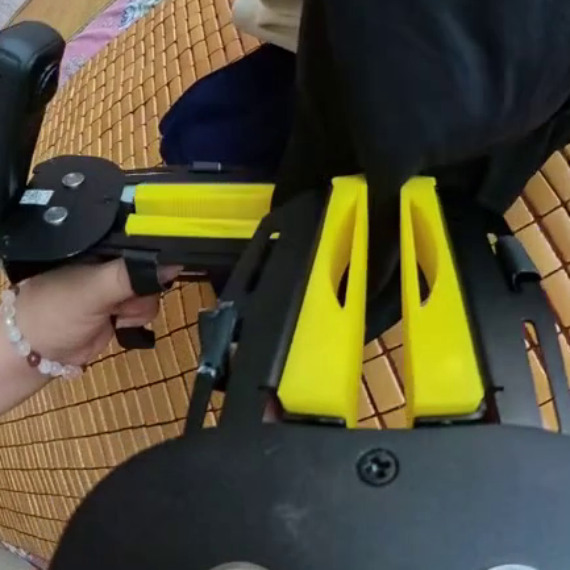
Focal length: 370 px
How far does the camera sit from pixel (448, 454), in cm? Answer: 5.0 centimeters
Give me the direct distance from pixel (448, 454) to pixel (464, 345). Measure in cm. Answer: 2.5 centimeters
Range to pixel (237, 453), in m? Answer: 0.058 meters
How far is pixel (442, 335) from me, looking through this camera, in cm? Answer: 7.0 centimeters
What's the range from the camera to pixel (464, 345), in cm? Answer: 6.8 centimeters
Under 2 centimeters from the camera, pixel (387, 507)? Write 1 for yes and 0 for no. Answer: 0
